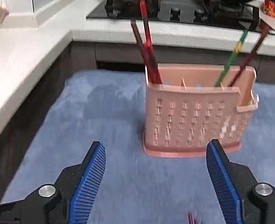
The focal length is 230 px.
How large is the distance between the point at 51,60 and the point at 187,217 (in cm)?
52.6

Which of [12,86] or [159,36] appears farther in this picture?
[159,36]

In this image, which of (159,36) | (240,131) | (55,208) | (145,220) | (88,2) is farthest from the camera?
(88,2)

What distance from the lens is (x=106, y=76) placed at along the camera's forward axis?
23.71 inches

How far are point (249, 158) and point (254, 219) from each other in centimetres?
37.6

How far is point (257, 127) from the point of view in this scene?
462 millimetres

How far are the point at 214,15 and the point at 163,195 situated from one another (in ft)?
2.600

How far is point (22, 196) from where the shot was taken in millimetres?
334

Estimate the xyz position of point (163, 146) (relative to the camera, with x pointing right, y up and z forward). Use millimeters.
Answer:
(43, -59, 398)

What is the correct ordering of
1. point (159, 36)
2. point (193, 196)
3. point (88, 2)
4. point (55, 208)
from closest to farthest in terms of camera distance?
point (55, 208)
point (193, 196)
point (159, 36)
point (88, 2)

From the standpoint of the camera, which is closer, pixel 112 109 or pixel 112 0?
pixel 112 109

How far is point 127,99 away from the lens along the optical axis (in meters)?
0.531

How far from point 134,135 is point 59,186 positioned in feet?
1.189

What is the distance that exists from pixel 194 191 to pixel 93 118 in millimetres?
250

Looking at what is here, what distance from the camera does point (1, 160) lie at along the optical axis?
0.428 m

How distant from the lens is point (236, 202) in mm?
74

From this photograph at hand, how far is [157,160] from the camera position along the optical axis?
40.2 cm

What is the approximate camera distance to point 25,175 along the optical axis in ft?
1.194

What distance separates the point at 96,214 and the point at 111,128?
0.182 meters

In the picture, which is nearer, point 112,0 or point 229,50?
point 229,50

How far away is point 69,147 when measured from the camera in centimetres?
42.0

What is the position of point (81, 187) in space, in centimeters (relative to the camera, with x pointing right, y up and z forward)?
(-2.2, -3.1, 8.9)

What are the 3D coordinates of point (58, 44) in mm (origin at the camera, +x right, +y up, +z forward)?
(-236, 194, 644)
